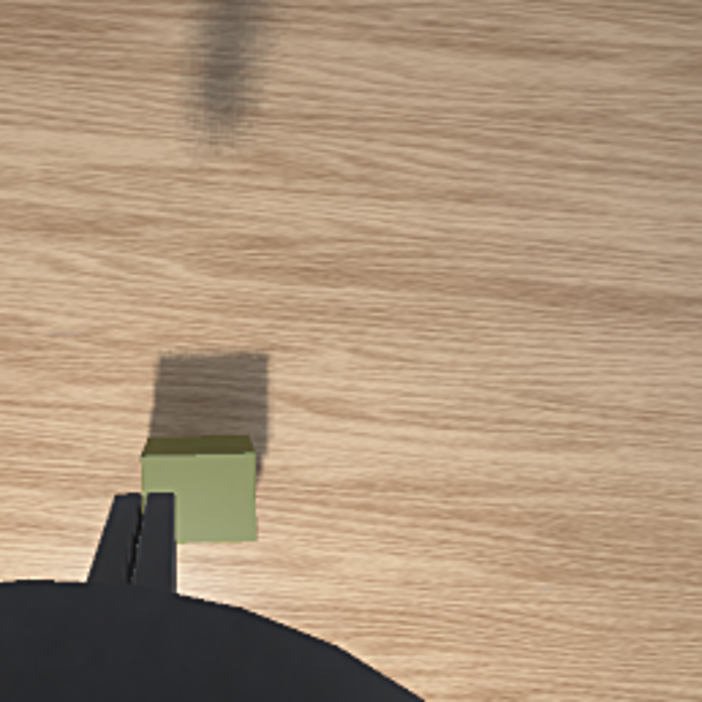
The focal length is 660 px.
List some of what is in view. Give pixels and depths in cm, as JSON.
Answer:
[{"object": "block", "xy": [205, 485], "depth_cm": 24.4}]

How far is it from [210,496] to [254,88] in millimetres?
163

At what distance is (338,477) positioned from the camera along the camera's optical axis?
0.294 meters

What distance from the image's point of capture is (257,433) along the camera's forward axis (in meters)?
0.285

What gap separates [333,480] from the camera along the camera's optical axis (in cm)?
29.4

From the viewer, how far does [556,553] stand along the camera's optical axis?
319 millimetres

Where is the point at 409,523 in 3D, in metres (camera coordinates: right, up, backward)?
(0.023, -0.080, -0.303)

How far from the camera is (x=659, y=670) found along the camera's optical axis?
13.15 inches

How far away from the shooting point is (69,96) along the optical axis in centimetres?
26.1

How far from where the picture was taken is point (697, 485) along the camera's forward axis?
0.331 m

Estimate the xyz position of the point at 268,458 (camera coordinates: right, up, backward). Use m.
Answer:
(-0.038, -0.049, -0.287)

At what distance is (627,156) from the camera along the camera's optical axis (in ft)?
1.029
